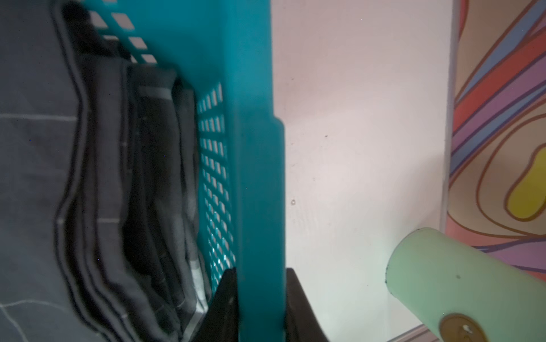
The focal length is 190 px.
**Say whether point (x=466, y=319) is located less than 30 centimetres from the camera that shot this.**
Yep

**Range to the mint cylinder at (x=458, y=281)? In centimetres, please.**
19.2

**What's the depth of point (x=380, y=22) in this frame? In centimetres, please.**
19.1

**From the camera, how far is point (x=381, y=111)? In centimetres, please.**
21.1

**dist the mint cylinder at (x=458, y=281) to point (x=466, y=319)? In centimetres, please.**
3.0

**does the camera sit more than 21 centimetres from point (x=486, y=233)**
Yep

